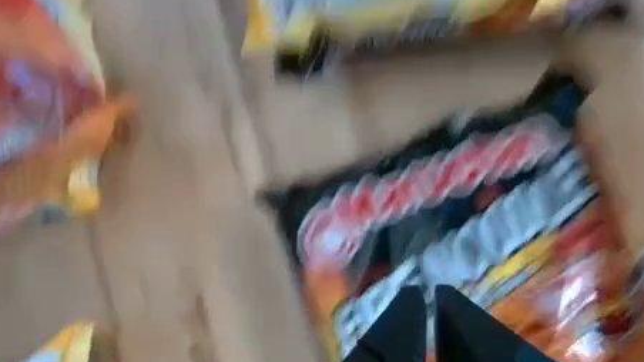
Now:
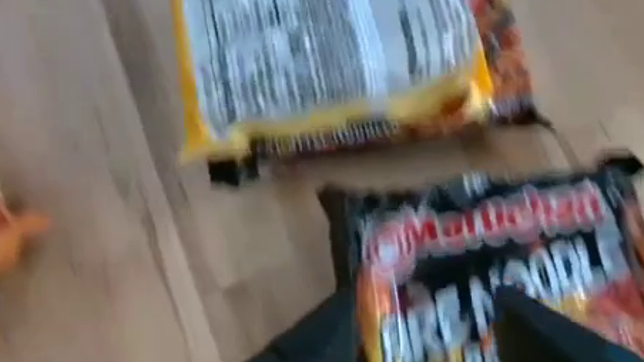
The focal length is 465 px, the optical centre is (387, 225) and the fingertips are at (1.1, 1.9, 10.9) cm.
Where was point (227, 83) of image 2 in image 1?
out of view
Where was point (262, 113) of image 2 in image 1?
[319, 2]
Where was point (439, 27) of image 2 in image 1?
out of view
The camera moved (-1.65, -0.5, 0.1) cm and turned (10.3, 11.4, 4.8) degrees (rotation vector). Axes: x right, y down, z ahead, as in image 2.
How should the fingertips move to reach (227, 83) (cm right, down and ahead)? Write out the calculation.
Same point in image 1: out of view, so can't triangulate
Estimated depth ≈ 15.5 cm
Right of the camera = (x − centre x) × depth / focal length = (227 − 387) × 15.5 / 465 = -5.3 cm
Down from the camera = (y − centre y) × depth / focal length = (83 − 225) × 15.5 / 465 = -4.7 cm
Offset = (right, down, depth) − fingertips = (-5.3, -4.7, 15.5) − (1.1, 1.9, 10.9) = (-6.4, -6.6, 4.6) cm
Between the fingers? no
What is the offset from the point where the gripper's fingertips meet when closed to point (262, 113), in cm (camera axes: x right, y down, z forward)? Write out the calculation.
Same point in image 1: (319, 2)
Lens distortion: small
Corrected for the turn = (319, 2) rotated by (-10.3, -11.4, -4.8) degrees = (213, 99)
Disparity in x = 213 − 262 = -49 px
Pixels from centre = 213 − 387 = -174 px
Depth = (focal length × move right − pixels from centre × move ahead) / disparity = (465 × (-1.65) − (-174) × 0.1) / (-49) = (-767.25 − (-17.4)) / (-49) = -749.85 / (-49) = 15.3 cm
Right of the camera = (x − centre x) × depth / focal length = (262 − 387) × 15.3 / 465 = -4.1 cm
Down from the camera = (y − centre y) × depth / focal length = (113 − 225) × 15.3 / 465 = -3.7 cm
Offset = (right, down, depth) − fingertips = (-4.1, -3.7, 15.3) − (1.1, 1.9, 10.9) = (-5.2, -5.6, 4.4) cm
Between the fingers? no
